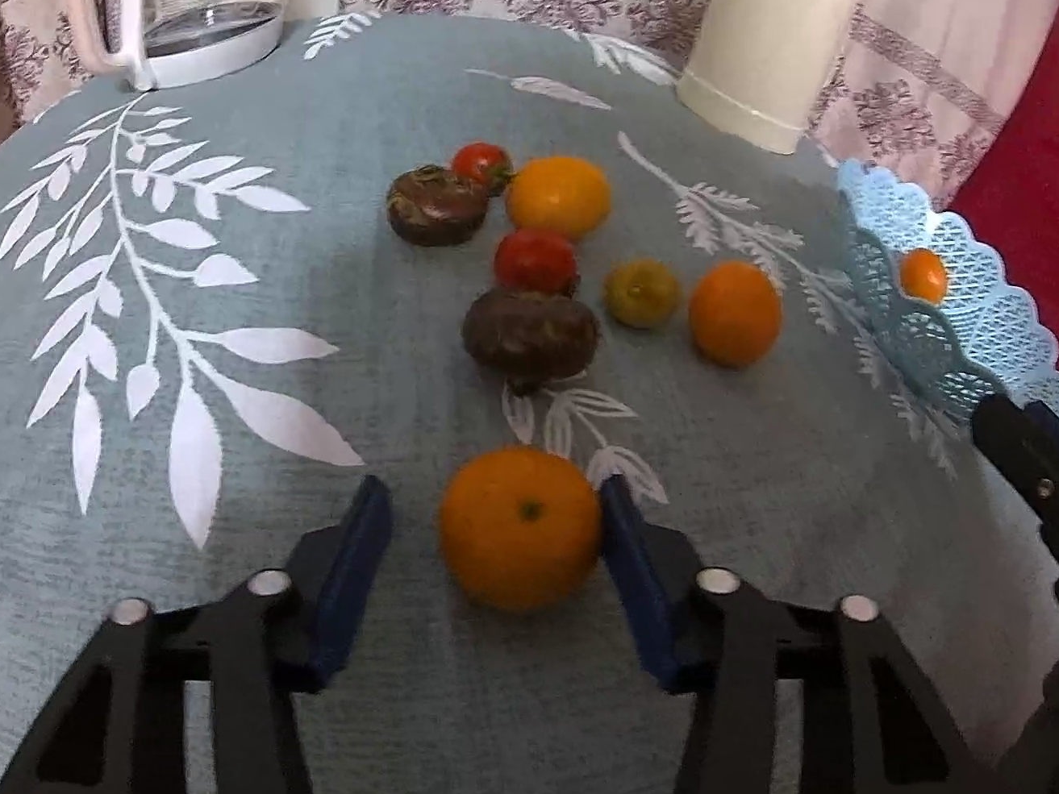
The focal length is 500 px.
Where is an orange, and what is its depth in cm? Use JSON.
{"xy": [519, 530], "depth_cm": 9.9}
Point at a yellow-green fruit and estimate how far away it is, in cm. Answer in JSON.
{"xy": [642, 293], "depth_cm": 17.0}
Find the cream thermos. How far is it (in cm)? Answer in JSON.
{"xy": [777, 14], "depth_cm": 26.5}
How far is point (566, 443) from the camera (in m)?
0.15
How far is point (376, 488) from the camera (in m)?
0.11
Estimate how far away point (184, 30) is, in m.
0.27
